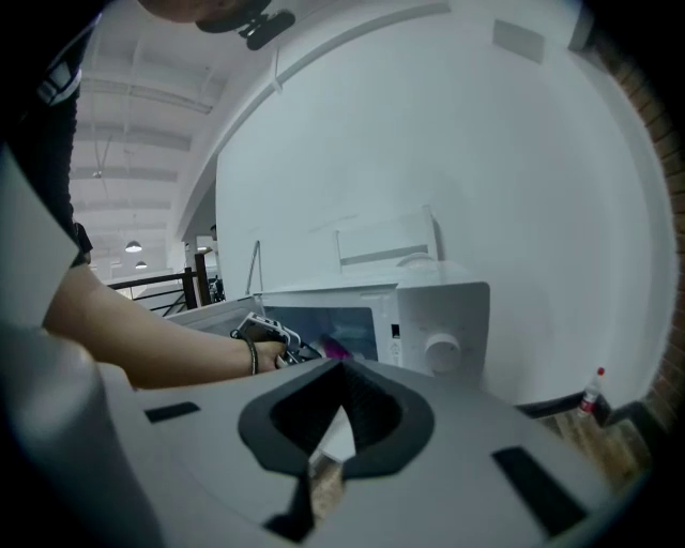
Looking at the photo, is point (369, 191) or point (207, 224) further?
point (207, 224)

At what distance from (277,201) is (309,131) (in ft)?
1.278

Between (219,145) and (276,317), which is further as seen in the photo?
(219,145)

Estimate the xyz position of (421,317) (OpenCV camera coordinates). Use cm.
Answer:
(8.1, 4.4, 15.7)

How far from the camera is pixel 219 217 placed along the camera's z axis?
117.7cm

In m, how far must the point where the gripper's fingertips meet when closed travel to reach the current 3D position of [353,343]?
0.393

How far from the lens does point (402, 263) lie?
467 mm

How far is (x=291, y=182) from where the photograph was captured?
0.705 m

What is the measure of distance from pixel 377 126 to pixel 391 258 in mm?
505

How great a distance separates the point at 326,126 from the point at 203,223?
11.707ft

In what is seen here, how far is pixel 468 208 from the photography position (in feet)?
1.253

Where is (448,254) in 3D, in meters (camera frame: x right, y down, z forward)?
(0.311, -0.062, 0.427)

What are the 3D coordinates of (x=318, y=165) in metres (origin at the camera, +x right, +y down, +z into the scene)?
(-0.109, -0.477, 0.619)

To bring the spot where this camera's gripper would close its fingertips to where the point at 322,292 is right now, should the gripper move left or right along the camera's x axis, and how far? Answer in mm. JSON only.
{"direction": "left", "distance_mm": 26}

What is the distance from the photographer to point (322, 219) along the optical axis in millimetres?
639

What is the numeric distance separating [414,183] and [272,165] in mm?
773

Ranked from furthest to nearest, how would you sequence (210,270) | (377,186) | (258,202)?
(210,270)
(258,202)
(377,186)

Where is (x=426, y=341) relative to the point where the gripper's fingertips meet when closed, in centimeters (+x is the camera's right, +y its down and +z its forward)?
(9.8, 2.0, 5.2)

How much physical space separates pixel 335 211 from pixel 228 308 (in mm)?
493

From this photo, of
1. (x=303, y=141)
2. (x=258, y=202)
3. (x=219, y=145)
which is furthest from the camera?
(x=219, y=145)

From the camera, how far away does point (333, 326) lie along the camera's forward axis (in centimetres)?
57.4

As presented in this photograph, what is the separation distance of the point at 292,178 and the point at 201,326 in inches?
28.79

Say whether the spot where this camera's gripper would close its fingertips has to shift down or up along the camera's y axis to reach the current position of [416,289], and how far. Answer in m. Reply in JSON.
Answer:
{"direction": "up", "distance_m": 0.039}

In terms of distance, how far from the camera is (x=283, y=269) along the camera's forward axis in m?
0.796

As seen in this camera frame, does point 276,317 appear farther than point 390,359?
Yes

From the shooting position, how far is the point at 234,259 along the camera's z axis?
42.09 inches

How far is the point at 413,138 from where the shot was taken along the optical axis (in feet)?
1.384
